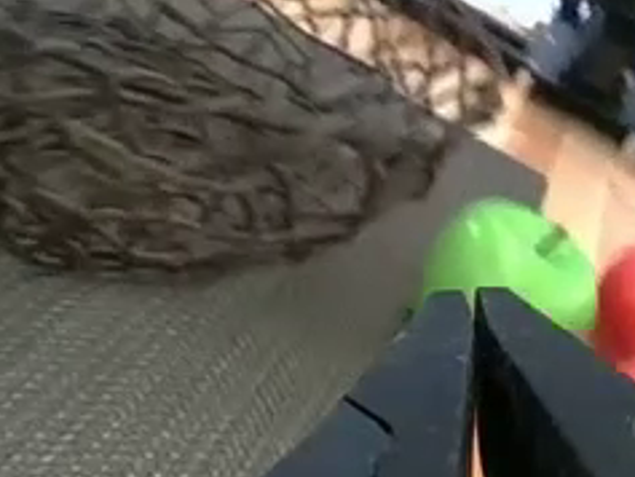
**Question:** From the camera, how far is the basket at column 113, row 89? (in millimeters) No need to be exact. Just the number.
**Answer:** 244

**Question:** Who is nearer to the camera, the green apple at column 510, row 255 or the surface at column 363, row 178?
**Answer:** surface at column 363, row 178

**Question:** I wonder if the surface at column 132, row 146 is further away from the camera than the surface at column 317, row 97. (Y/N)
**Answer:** N

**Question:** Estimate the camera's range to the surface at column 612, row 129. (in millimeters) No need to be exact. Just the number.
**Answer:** 724

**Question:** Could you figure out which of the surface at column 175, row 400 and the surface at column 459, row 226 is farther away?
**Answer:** surface at column 459, row 226

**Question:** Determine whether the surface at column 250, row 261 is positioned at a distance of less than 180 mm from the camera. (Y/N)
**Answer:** N

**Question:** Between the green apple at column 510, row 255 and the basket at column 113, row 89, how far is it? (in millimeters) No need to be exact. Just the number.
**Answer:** 184

